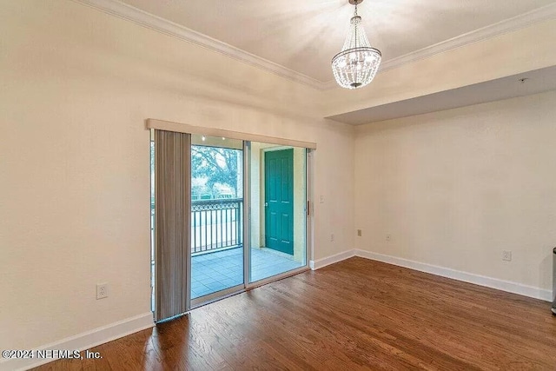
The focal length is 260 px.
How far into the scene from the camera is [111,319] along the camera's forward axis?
2336mm

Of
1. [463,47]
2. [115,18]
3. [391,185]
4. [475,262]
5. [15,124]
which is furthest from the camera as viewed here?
[391,185]

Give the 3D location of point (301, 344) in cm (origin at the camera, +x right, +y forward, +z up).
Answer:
(21, 228, -138)

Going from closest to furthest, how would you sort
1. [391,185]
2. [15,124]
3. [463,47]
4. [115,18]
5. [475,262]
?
[15,124] → [115,18] → [463,47] → [475,262] → [391,185]

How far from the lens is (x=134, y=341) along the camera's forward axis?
7.61 feet

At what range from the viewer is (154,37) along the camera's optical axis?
255 cm

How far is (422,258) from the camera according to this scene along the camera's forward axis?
13.4 ft

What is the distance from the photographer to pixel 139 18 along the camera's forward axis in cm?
243

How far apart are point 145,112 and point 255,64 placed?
156 cm

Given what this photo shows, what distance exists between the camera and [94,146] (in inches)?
88.4

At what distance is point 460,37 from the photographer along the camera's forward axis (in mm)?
2789

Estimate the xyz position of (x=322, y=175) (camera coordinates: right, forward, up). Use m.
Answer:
(0.74, 4.33, 0.16)

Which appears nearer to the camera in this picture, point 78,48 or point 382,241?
point 78,48

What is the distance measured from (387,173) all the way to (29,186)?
453 centimetres

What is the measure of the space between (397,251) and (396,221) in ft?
1.66

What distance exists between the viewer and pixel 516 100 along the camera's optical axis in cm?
323

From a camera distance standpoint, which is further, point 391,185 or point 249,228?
point 391,185

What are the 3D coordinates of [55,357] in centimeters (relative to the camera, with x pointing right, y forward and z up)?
(-176, 207, -136)

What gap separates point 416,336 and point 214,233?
248cm

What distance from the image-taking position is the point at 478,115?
3.52 m

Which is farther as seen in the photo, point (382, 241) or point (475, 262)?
point (382, 241)

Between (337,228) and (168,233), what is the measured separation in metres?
2.91

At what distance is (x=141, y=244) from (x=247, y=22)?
7.84ft
